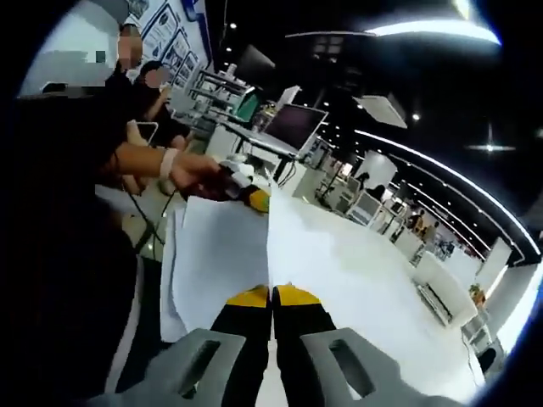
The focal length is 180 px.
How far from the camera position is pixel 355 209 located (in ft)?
9.530

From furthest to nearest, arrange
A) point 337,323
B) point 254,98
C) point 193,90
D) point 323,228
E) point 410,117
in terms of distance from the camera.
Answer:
point 193,90, point 410,117, point 254,98, point 323,228, point 337,323

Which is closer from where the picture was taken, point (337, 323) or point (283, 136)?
point (337, 323)

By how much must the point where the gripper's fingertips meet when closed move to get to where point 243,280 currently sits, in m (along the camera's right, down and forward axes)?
(-0.049, 0.044, 0.095)

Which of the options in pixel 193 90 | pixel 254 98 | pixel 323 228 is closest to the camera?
pixel 323 228

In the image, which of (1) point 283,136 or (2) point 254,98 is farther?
(2) point 254,98

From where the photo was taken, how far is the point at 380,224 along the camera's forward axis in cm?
327.0

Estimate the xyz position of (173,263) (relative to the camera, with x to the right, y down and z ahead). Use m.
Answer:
(-0.121, 0.070, 0.188)

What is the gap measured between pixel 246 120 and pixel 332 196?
363.3 centimetres

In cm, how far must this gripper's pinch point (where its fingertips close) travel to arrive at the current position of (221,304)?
10.0

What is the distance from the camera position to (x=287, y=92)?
327.5 centimetres

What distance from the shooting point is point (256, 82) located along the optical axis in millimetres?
1322

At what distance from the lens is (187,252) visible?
8.34 inches

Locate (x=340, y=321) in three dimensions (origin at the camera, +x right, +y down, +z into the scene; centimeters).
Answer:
(10.9, 18.4, 22.7)

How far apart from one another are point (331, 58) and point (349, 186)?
3412mm

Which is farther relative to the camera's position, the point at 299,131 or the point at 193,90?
the point at 193,90

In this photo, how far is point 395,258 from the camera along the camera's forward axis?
75.2 centimetres

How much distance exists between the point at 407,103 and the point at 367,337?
351.3 centimetres

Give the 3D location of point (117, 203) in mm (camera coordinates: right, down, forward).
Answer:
(-353, -5, 296)

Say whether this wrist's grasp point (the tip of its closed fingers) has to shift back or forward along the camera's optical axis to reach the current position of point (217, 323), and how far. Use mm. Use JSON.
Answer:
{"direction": "back", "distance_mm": 62}

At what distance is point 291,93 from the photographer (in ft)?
10.170

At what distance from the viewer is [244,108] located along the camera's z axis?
133.4 cm

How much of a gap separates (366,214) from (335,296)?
9.559 ft

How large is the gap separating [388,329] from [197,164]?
1.651 feet

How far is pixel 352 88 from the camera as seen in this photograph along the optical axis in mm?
564

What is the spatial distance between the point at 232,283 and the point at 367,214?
3059 mm

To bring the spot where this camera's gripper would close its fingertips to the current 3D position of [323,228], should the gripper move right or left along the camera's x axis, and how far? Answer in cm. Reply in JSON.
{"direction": "right", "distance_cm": 15.7}
